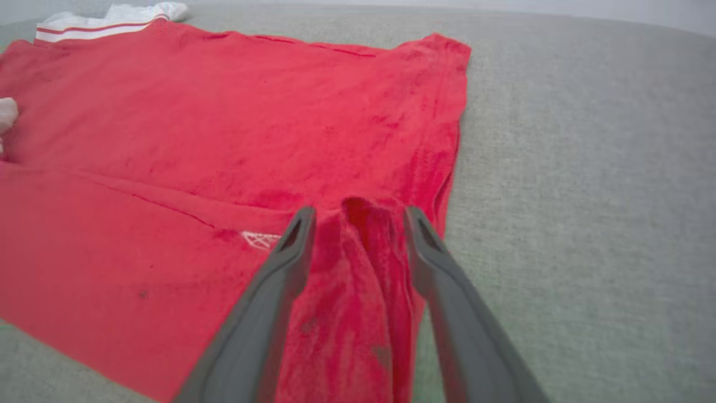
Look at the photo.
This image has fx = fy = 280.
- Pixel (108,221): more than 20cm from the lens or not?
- No.
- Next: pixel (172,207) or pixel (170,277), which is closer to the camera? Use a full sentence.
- Between pixel (172,207) and pixel (170,277), the one that comes first in depth is pixel (170,277).
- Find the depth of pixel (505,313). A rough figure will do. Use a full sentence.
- From the lens, pixel (505,313) is about 11cm away.
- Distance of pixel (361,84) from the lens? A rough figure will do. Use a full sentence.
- The camera sees pixel (361,84) at a depth of 19cm.
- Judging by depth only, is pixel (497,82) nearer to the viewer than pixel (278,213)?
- No.
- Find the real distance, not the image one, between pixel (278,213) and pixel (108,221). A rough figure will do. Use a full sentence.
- The vector from pixel (278,213) to pixel (108,221) has a length of 9cm.
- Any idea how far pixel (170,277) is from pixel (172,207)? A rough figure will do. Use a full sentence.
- Going straight from pixel (170,277) to pixel (172,207) covers 4cm.
